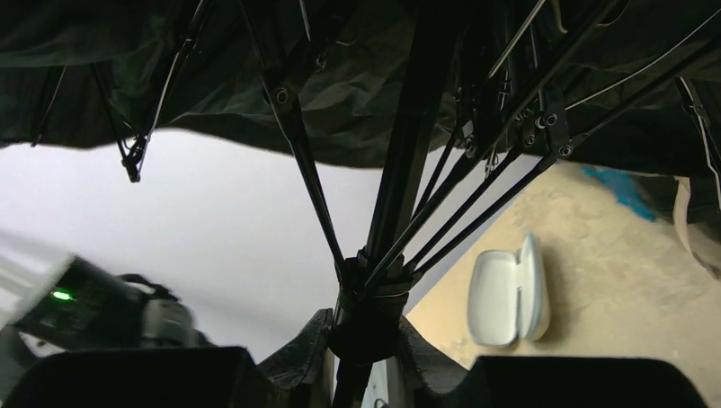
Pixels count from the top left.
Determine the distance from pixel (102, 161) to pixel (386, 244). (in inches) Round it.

~29 in

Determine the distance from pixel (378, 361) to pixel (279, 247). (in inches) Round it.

~28 in

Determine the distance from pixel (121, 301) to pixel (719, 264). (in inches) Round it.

~24 in

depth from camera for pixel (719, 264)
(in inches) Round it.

~17 in

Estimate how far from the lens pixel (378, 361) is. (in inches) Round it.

~5 in

